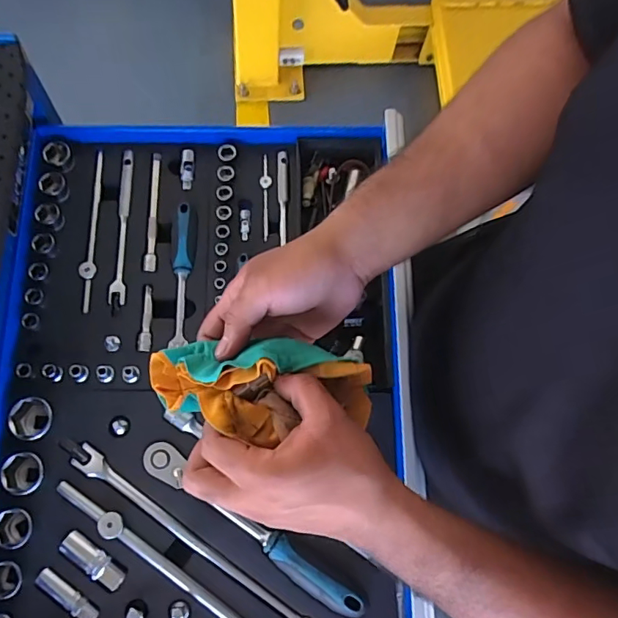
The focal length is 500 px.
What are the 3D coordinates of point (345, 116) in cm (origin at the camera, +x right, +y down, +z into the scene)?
(11.3, -64.6, 188.3)

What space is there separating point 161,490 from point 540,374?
1.118 ft

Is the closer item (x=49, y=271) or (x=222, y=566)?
(x=222, y=566)

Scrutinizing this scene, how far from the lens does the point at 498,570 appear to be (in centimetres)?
29.6

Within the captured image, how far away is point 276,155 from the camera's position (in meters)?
0.598

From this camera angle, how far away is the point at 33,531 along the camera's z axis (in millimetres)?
419

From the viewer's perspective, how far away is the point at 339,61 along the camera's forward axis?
1.886 meters

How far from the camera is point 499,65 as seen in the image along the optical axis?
0.395m

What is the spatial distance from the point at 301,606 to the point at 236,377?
0.244 metres

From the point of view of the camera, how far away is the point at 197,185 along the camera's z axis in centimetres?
56.4

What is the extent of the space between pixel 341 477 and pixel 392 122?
1.377ft

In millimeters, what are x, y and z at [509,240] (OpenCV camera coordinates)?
(116, -37, 316)

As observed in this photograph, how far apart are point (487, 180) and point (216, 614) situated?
1.368 feet

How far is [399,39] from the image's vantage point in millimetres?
1889

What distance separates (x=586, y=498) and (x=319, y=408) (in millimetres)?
149

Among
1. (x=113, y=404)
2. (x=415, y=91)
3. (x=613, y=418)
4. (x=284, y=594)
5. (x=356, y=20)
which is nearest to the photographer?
(x=613, y=418)

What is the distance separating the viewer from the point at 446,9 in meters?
1.856

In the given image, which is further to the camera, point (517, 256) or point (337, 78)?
point (337, 78)

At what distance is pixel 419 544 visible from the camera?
29.5 cm

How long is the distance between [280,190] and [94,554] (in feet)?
1.369

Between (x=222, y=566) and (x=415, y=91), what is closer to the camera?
(x=222, y=566)

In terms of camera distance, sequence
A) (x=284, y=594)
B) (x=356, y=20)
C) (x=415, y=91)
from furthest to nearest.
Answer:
(x=415, y=91)
(x=356, y=20)
(x=284, y=594)

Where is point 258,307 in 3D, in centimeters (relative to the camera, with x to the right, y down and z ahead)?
(-3.6, 0.1, 34.4)
